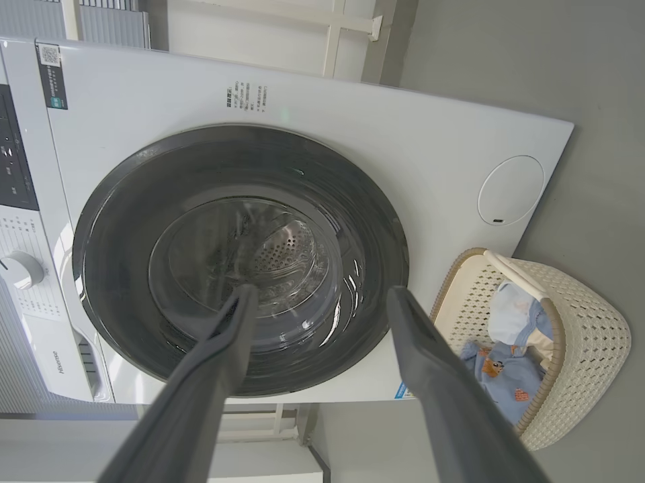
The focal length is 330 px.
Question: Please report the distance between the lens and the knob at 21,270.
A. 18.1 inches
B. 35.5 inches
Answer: A. 18.1 inches

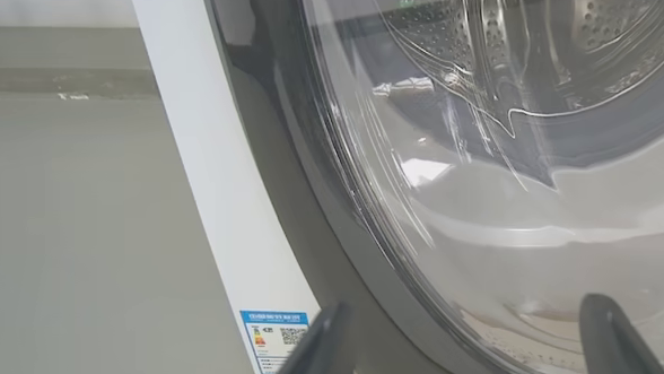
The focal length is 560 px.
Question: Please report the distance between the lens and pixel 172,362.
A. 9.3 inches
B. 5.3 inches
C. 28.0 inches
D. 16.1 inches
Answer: C. 28.0 inches

